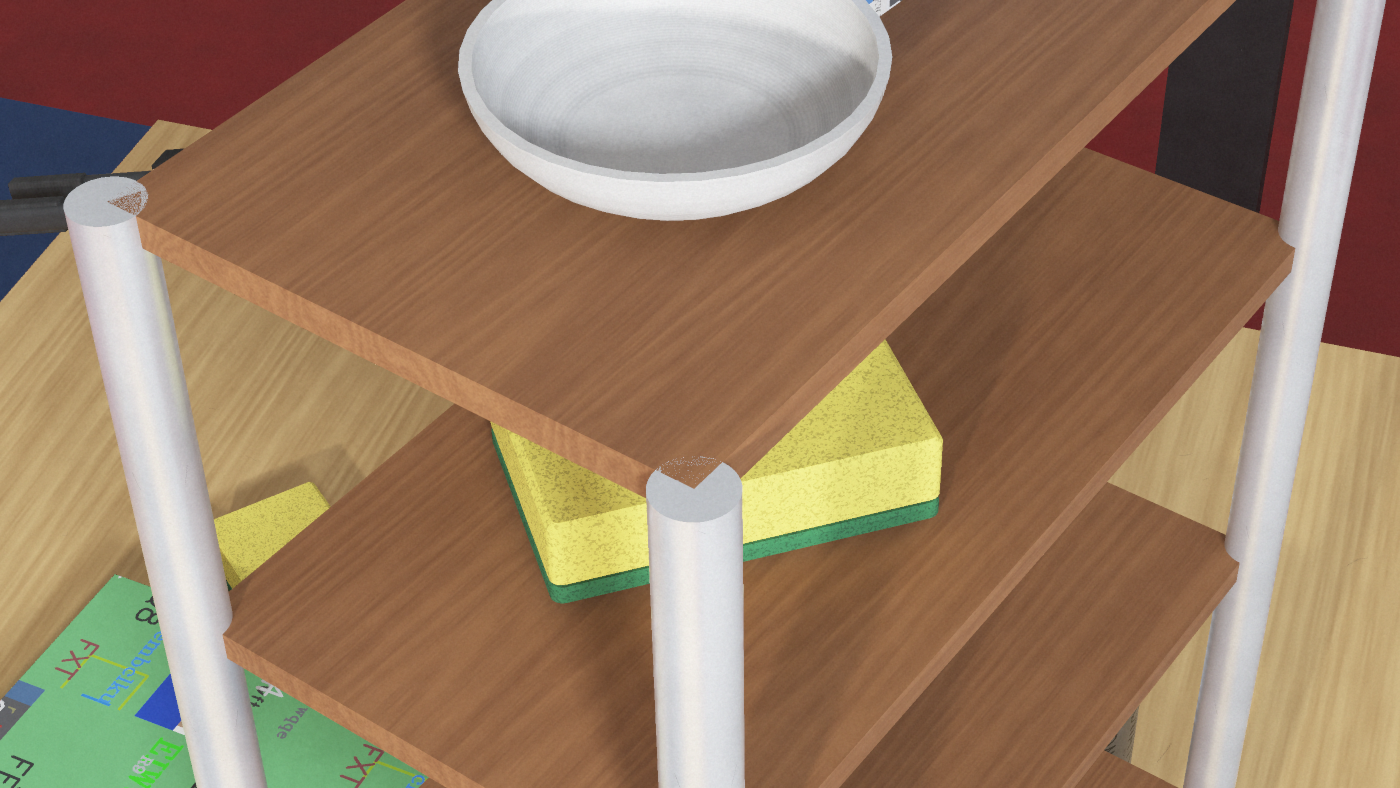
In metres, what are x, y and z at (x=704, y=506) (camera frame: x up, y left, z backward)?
(-0.022, -0.001, -0.497)

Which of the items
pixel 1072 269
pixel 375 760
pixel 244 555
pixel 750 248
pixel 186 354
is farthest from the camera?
pixel 186 354

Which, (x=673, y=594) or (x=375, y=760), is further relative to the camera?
(x=375, y=760)

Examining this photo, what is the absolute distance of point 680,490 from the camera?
0.500 meters

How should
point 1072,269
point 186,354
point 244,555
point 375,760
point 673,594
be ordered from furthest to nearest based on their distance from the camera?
point 186,354, point 244,555, point 375,760, point 1072,269, point 673,594

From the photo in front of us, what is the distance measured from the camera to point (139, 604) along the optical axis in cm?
118.2

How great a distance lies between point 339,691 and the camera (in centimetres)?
64.8

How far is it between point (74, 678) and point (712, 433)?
0.708 metres

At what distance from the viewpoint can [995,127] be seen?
1.946 feet

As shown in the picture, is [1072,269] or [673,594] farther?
[1072,269]

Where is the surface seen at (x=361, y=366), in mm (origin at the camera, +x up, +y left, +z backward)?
(16, 191, -1408)

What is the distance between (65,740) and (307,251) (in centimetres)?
62.0

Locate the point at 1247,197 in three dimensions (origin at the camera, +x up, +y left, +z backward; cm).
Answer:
(18.5, -51.6, -234.8)

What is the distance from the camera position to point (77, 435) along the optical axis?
1.368 meters

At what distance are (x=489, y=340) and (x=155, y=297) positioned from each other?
3.91 inches

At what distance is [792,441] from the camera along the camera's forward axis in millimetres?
675

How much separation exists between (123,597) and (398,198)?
0.659 metres

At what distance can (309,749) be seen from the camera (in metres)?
1.112

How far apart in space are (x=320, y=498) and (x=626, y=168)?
0.732m

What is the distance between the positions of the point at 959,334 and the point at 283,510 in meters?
0.600

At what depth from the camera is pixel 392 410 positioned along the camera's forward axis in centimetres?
137.9

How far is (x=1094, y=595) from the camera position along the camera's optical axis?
863 millimetres

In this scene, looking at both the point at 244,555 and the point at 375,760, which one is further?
the point at 244,555
